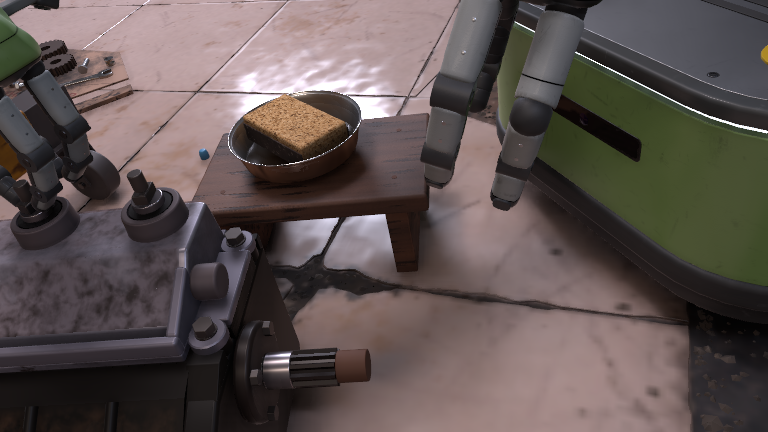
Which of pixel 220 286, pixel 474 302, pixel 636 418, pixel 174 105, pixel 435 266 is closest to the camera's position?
pixel 220 286

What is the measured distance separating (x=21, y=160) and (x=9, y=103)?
0.135 feet

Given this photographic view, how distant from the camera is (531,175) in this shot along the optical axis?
2.422 feet

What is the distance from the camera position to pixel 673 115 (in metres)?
0.49

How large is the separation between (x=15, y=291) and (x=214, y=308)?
6.13 inches

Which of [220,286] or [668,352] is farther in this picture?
[668,352]

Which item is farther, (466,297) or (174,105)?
(174,105)

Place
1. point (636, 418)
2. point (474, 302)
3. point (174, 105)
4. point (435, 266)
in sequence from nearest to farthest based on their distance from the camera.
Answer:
point (636, 418) < point (474, 302) < point (435, 266) < point (174, 105)

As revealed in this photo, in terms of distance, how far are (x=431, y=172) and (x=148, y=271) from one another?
0.26 metres

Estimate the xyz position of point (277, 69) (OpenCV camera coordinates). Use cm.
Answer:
(-19.5, -26.8, 116.8)

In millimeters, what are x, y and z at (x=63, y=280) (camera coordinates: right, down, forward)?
(-244, 49, 486)

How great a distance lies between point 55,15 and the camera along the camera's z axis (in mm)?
1610

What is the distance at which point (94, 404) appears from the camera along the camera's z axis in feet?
1.49

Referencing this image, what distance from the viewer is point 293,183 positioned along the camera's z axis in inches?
27.13

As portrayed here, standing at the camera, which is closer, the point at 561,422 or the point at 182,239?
the point at 182,239

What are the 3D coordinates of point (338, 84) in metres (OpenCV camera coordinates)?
(-0.077, -0.224, 1.085)

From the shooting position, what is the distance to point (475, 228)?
0.76m

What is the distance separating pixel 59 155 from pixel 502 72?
1.983 feet

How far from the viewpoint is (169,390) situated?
0.45 m

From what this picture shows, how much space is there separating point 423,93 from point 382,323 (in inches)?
18.72

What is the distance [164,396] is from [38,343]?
0.12 meters

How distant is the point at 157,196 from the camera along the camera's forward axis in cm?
49.1

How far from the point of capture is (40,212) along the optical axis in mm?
501
